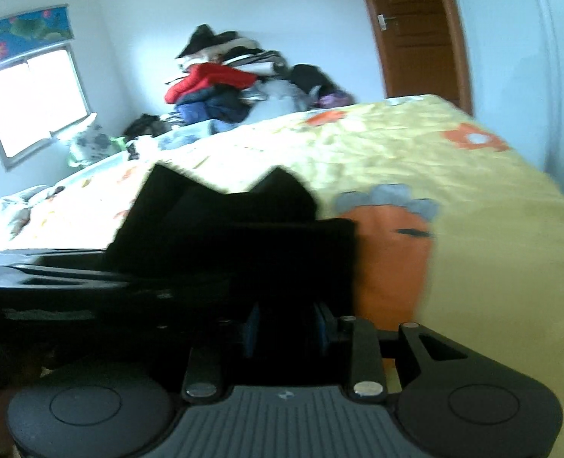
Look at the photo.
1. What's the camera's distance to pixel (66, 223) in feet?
1.9 feet.
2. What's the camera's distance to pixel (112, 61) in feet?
7.8 feet.
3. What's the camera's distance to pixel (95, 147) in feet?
6.7 feet.
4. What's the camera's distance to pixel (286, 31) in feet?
6.4 feet.
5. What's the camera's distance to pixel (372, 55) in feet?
6.3 feet.
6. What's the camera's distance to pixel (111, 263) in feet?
0.3 feet.
